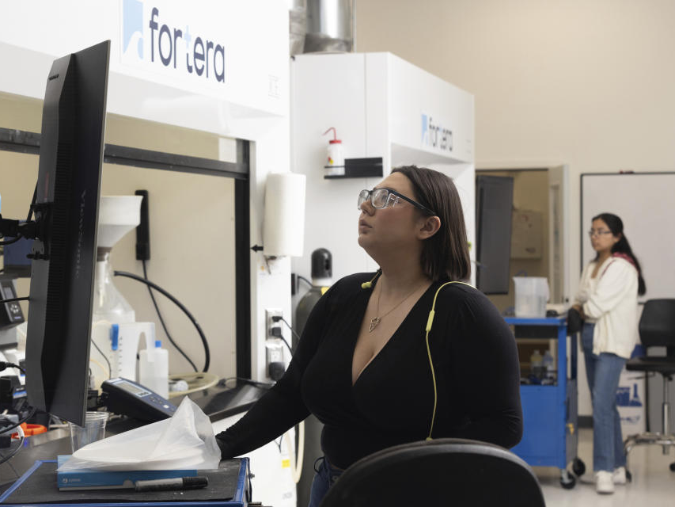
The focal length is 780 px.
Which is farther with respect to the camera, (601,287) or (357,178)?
(601,287)

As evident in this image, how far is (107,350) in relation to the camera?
2.68 m

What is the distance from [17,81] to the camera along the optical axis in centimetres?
202

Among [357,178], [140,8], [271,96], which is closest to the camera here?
[140,8]

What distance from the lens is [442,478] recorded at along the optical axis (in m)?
0.92

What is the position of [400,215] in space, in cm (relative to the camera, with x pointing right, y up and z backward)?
(14, 8, -171)

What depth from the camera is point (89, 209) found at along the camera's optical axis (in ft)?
3.65

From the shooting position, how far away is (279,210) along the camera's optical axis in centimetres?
314

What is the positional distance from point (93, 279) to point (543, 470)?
16.2 ft

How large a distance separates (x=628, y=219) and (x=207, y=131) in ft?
14.9

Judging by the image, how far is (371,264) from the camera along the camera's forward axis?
393cm

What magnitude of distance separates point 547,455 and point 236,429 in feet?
11.8

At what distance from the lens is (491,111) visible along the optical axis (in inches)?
263

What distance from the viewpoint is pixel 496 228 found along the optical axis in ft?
18.5

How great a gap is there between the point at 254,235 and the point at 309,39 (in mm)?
1359

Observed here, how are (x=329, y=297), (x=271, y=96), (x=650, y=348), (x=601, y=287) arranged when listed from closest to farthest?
1. (x=329, y=297)
2. (x=271, y=96)
3. (x=601, y=287)
4. (x=650, y=348)

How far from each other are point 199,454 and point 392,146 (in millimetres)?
3008

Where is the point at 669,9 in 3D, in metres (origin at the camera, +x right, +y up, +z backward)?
(2.72, 2.00, -6.40)

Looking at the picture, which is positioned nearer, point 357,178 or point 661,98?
point 357,178

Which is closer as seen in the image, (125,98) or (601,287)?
(125,98)

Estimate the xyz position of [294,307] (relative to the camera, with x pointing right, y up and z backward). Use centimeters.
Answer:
(-22, -27, -395)

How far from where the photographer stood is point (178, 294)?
339cm

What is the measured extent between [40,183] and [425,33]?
5973 mm
